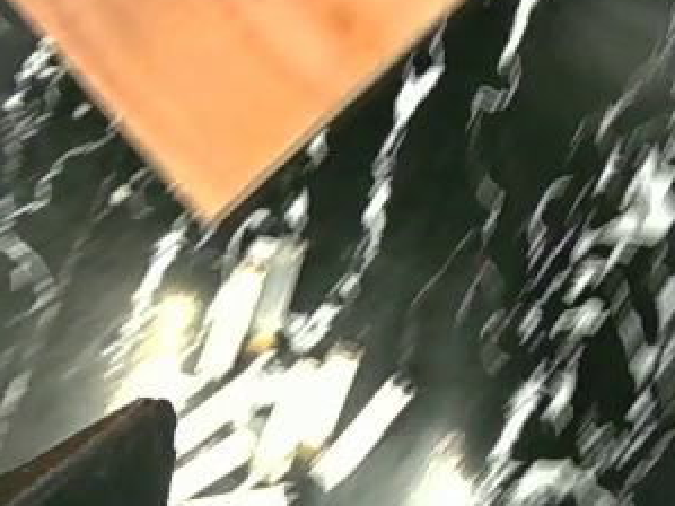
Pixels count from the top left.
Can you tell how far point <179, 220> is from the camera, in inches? 17.7
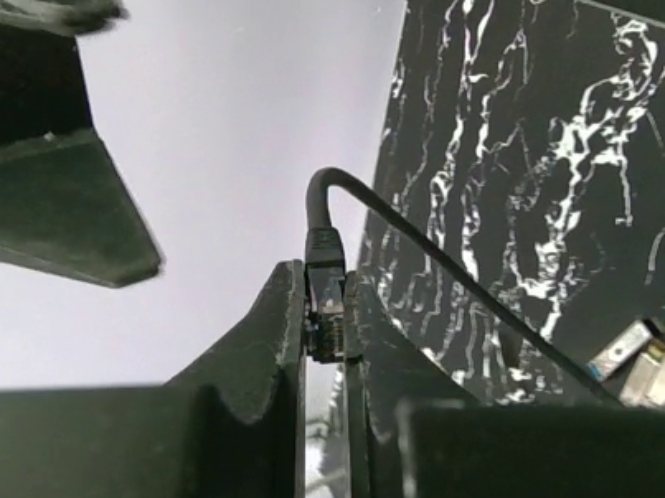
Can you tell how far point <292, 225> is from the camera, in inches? 30.5
